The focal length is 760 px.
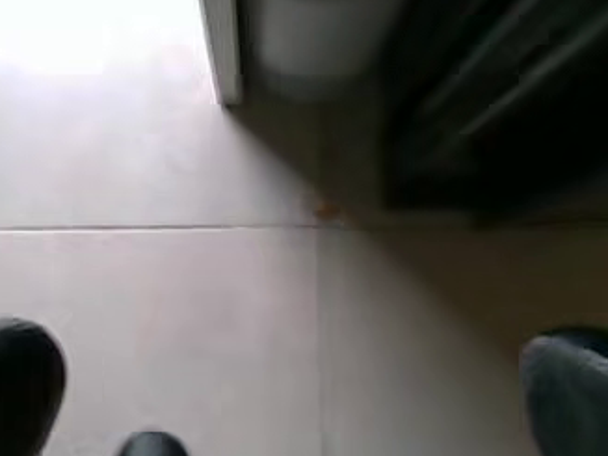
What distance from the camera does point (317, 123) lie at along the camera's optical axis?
66.2 centimetres

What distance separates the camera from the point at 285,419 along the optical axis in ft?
2.096

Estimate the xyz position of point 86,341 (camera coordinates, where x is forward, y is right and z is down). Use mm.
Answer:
(635, -189, 99)

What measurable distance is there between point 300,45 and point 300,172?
0.158 metres

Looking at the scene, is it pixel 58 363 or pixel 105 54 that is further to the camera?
pixel 105 54

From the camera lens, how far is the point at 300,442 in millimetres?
637

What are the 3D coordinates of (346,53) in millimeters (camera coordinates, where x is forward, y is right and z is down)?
(540, 29, -121)

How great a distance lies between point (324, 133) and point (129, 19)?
0.200 m

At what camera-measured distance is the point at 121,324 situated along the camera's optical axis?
63.8cm

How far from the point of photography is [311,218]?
65.6 cm

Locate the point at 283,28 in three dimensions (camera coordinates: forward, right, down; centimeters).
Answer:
(49.3, -1.4, -12.7)

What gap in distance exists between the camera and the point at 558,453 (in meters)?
0.097

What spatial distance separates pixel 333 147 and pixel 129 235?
19.3cm

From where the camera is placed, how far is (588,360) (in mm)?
90

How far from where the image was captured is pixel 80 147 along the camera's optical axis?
0.652 meters

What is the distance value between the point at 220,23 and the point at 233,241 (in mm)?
224

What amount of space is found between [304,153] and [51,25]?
0.253 meters

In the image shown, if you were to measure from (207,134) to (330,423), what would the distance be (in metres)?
0.271

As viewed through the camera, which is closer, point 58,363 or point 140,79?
point 58,363

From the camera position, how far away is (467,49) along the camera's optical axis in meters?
0.441
